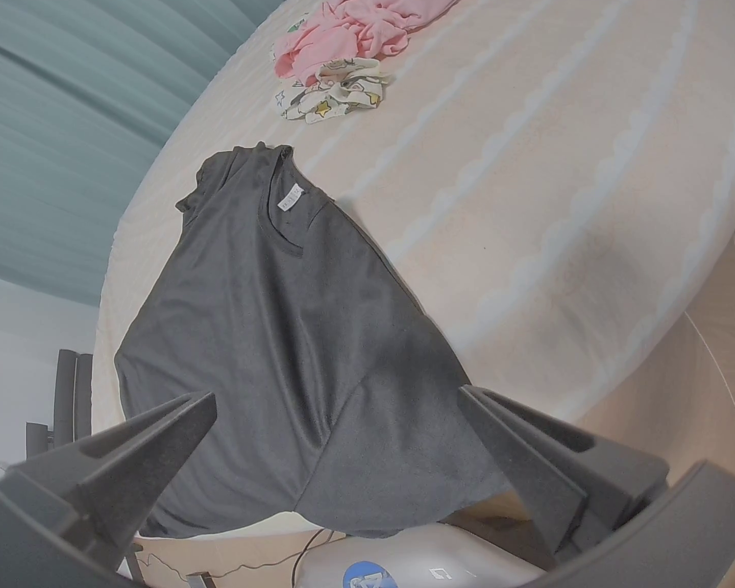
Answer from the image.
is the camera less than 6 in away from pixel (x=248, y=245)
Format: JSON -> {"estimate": false}
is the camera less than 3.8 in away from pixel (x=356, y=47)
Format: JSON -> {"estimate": false}
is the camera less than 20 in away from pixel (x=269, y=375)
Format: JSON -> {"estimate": true}
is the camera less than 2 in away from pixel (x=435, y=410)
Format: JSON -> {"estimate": false}
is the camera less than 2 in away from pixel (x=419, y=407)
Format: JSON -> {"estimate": false}
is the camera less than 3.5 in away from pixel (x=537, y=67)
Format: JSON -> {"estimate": false}
